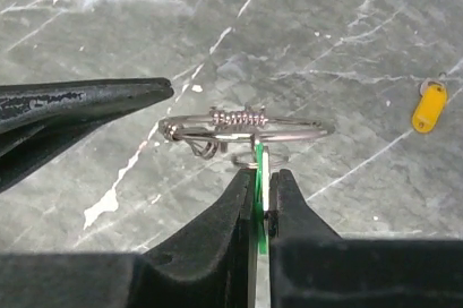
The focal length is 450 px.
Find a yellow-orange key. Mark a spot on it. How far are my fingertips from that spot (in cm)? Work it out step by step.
Where the fingertips would meet: pixel (276, 171), depth: about 14.9 cm
Yellow-orange key: pixel (434, 95), depth: about 42.4 cm
Ahead = object depth - fingertip depth = 42.4 - 14.9 = 27.5 cm
Right of the fingertips: about 14.4 cm
Down from the fingertips: about -4.1 cm
Distance = sqrt(ahead^2 + right^2 + down^2) = sqrt(27.5^2 + 14.4^2 + (-4.1)^2) = 31.3 cm
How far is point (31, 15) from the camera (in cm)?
38.3
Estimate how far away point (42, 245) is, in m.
0.372
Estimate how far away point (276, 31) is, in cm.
41.2
